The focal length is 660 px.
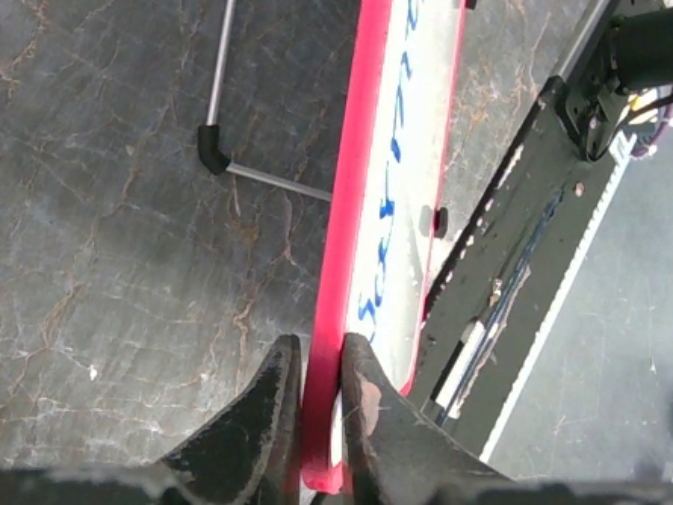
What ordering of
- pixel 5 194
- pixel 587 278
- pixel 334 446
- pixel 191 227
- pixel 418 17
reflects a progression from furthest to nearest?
pixel 587 278 → pixel 191 227 → pixel 5 194 → pixel 418 17 → pixel 334 446

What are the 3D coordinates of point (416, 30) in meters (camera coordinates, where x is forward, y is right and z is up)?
(0.183, 0.022, 0.061)

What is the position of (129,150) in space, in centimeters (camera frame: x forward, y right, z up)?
(30.9, -9.8, 4.8)

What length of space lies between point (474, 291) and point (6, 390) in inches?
12.33

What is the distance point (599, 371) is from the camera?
0.592 metres

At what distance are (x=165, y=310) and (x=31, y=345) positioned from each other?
2.54 inches

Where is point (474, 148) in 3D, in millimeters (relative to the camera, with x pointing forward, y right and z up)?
(470, 98, 74)

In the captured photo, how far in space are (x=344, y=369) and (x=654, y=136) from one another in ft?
1.971

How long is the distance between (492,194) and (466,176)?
0.033 meters

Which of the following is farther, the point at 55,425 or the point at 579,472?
the point at 579,472

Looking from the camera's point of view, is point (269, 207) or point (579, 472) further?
point (579, 472)

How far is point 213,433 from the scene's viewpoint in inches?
3.63

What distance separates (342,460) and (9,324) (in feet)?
0.790

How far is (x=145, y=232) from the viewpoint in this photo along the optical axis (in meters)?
0.316

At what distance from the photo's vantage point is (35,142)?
28.3cm

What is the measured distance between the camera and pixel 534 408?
0.527 meters

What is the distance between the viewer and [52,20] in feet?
0.938

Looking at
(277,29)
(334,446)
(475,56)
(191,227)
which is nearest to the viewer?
(334,446)

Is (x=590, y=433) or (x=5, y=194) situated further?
(x=590, y=433)

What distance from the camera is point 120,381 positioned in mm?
310

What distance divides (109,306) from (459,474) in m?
0.258

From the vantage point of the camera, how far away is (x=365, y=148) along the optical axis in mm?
133

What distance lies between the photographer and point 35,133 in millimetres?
283
